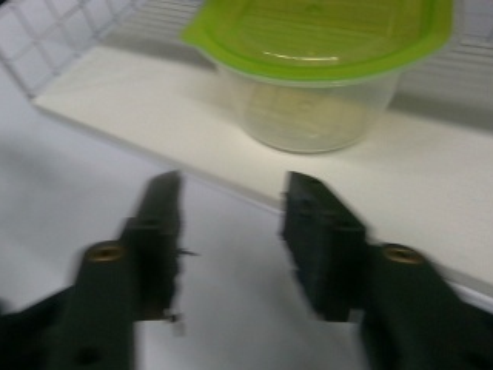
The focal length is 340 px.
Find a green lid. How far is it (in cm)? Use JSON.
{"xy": [325, 42], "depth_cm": 13.1}
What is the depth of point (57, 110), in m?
0.24
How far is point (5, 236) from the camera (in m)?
0.20
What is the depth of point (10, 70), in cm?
23.1
